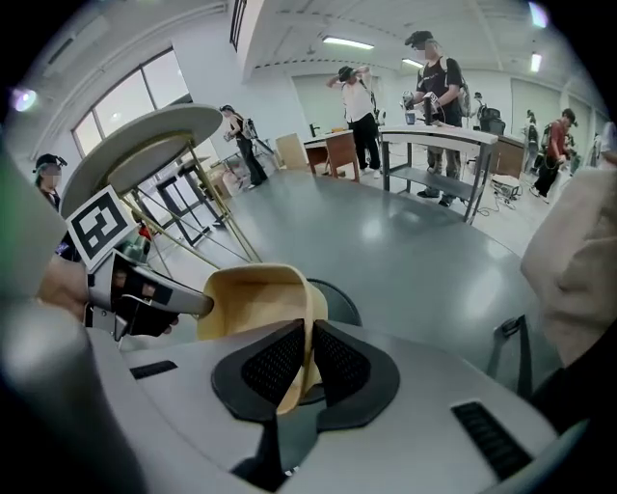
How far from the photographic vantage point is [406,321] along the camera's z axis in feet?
1.30

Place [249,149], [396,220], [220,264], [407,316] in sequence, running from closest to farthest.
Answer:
[407,316]
[396,220]
[220,264]
[249,149]

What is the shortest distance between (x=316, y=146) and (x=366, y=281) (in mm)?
1646

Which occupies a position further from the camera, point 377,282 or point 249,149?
point 249,149

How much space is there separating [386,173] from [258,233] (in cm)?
109.2

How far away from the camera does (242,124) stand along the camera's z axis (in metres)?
1.97

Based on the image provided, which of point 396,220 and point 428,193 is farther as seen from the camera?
point 428,193

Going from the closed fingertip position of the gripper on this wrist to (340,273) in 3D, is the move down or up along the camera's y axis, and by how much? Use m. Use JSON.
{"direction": "down", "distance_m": 0.051}

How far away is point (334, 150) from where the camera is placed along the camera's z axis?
1.39m

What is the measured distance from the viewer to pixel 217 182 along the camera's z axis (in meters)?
2.45

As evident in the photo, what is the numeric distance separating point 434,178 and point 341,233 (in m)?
0.80

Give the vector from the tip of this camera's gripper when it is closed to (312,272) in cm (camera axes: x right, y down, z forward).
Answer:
(2.4, 5.4, 56.5)

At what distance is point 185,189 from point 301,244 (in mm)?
3990

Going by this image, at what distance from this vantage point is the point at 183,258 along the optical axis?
1.28 metres

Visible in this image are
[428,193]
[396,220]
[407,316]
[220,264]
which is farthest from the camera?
[428,193]

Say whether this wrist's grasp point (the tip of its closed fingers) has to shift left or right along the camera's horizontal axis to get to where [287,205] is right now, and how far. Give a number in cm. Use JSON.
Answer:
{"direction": "left", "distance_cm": 19.3}

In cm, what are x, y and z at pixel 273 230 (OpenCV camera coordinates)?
(-26.8, -14.5, 106.5)

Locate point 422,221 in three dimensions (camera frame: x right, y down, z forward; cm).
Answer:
(62.6, -15.6, 68.1)

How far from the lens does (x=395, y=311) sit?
17.10 inches

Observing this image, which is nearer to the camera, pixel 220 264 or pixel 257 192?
pixel 220 264

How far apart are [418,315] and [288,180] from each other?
7.125 ft

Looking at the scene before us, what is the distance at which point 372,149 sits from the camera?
5.871 feet

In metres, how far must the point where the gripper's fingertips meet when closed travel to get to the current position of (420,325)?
0.49

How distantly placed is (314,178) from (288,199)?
58.2cm

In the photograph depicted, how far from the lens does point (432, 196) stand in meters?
1.26

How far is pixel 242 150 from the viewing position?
88.89 inches

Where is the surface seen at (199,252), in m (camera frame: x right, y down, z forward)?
(-1.065, 0.026, 1.219)
